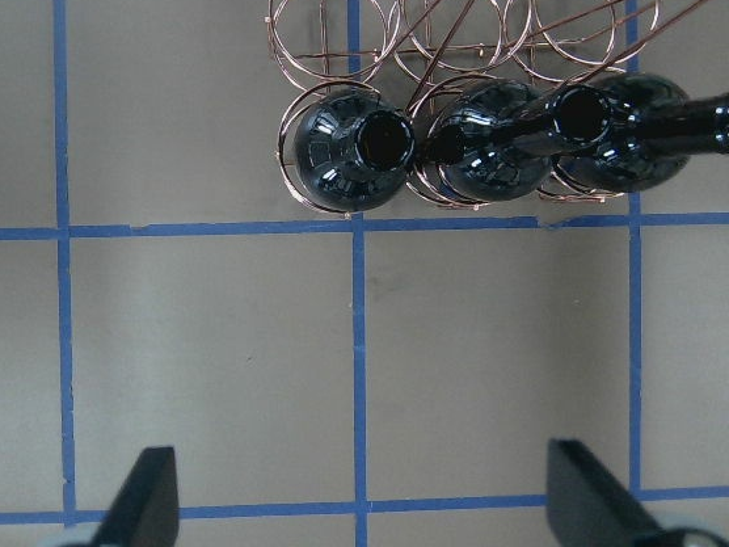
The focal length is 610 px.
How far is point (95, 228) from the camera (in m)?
0.500
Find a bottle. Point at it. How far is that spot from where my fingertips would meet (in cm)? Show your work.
Where the fingertips would meet: at (358, 456), depth ≈ 16.0 cm
Bottle: at (660, 127), depth ≈ 31.2 cm
Ahead = object depth - fingertip depth = 31.2 - 16.0 = 15.2 cm
Right of the fingertips ≈ 16.6 cm
Down from the fingertips ≈ -11.2 cm
Total distance = √(ahead² + right² + down²) = √(15.2² + 16.6² + (-11.2)²) = 25.1 cm
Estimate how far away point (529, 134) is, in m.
0.288
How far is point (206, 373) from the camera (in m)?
0.507
